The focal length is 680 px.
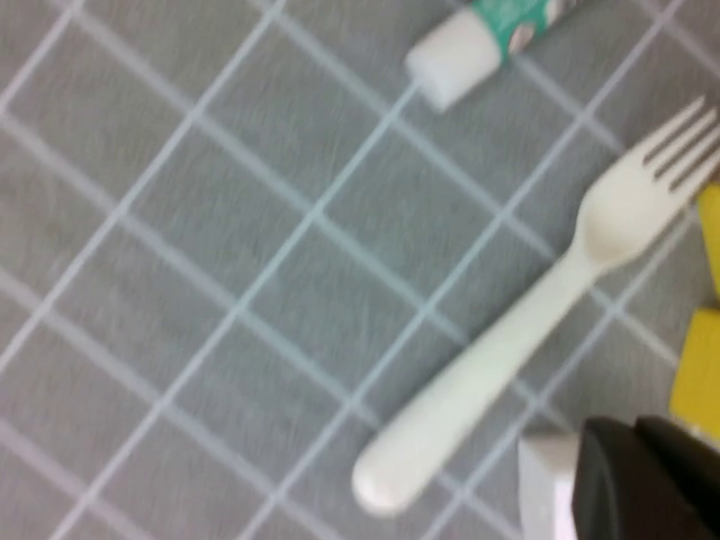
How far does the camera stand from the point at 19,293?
21.8 centimetres

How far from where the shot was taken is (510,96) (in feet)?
0.727

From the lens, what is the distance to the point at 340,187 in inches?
8.68

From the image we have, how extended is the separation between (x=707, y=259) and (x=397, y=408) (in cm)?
11.3

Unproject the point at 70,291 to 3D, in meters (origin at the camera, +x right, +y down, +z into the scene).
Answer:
(-0.091, 0.002, 0.218)

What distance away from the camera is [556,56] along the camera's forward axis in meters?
0.221

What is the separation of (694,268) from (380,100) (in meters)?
0.117

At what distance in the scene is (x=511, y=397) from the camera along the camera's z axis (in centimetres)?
22.7

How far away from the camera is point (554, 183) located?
0.224m

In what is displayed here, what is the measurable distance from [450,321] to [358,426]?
0.046m

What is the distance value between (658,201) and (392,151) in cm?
8.7

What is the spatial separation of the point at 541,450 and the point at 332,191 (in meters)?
0.104

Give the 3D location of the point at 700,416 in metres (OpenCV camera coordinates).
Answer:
(0.106, 0.041, 0.213)

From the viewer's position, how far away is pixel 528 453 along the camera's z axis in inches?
8.47

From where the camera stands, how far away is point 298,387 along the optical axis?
224 mm

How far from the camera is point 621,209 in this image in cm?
21.9

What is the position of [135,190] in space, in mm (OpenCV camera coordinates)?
(-70, -30, 217)
